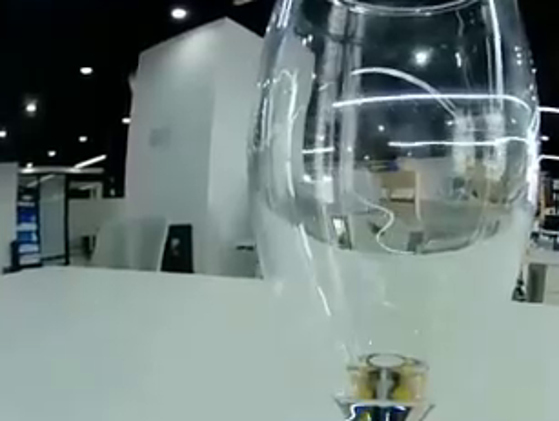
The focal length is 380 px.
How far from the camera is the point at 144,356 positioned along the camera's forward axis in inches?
17.93

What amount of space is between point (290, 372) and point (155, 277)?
81.7 centimetres

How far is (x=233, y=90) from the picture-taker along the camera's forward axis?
276.5 centimetres

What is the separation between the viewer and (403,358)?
0.07m

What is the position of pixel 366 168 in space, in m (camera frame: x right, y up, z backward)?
(0.016, 0.008, -0.069)

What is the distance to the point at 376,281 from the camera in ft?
0.23

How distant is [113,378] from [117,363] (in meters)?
0.05

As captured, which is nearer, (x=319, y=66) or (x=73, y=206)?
(x=319, y=66)

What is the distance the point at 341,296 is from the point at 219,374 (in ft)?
1.20

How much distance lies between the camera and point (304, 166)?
75 mm

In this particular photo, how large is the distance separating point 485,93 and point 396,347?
5.4 centimetres

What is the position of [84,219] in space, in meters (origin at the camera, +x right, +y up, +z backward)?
(-4.053, 0.026, -7.261)

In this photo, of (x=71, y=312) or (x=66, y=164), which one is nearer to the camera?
(x=71, y=312)

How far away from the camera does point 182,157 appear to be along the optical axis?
270.1 cm

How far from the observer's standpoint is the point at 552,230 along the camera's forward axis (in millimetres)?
4117

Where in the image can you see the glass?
[396,183]

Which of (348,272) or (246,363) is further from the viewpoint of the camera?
(246,363)

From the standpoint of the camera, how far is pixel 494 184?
63mm
